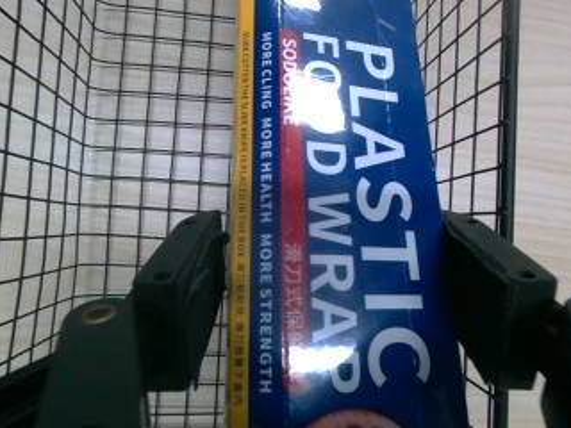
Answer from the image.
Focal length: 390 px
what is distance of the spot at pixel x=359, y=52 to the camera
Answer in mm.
89 mm
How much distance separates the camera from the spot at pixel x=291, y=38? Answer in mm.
86 mm
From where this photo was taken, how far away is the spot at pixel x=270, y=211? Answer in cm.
7.4 cm
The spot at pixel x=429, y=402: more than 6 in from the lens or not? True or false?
False
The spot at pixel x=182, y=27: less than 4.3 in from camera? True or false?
False
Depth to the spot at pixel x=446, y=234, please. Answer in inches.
3.2 in
